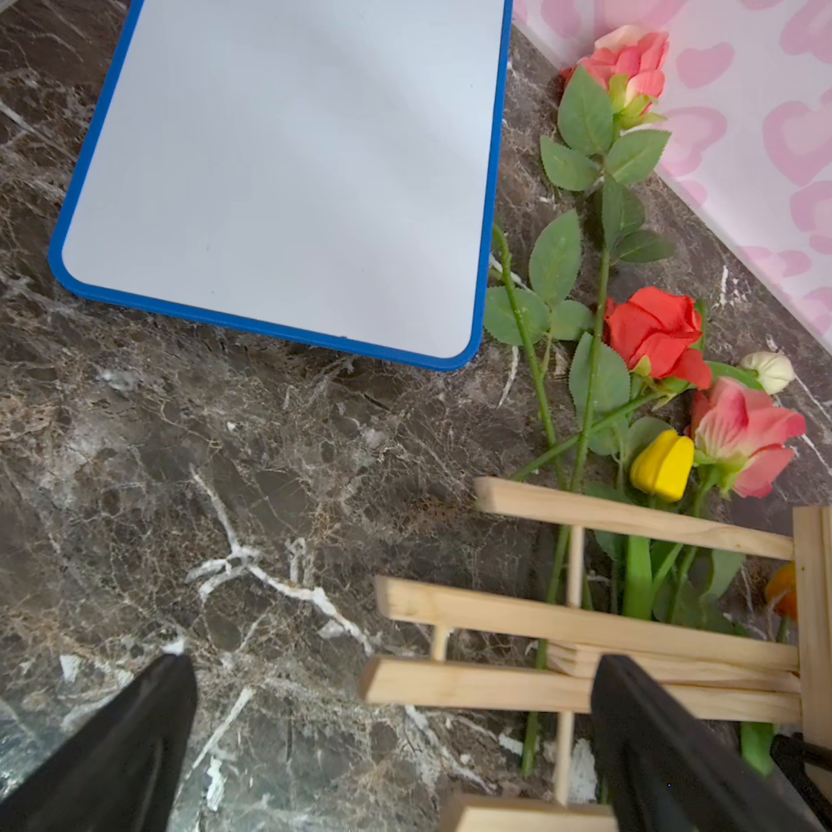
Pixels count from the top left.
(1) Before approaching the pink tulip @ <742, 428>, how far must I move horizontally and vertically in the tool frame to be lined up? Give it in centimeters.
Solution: The in-plane displacement from the gripper axis to the pink tulip @ <742, 428> amounts to 24.6cm to the right and 6.8cm down.
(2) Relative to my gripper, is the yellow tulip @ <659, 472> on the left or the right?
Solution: Right, no doubt.
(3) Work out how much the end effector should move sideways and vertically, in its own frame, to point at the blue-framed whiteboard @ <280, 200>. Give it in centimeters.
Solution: Move the gripper 5.8cm to the left and 7.2cm up.
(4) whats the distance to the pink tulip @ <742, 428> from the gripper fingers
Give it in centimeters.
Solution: About 34.0cm from the pink tulip @ <742, 428>.
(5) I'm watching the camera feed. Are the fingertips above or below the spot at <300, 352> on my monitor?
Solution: In the picture, the fingertips are below the spot at <300, 352>.
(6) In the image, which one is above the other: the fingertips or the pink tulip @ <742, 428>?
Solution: In the image, the pink tulip @ <742, 428> is above the fingertips.
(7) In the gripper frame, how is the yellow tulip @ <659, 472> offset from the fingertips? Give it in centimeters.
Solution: The TCP reaches the yellow tulip @ <659, 472> after a tool-frame translation of 17.4cm to the right, 8.1cm down and 19.3cm forward.
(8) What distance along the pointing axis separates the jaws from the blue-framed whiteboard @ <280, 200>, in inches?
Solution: 7.8in along the approach axis.
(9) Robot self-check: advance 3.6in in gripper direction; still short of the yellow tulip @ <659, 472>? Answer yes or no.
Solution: yes
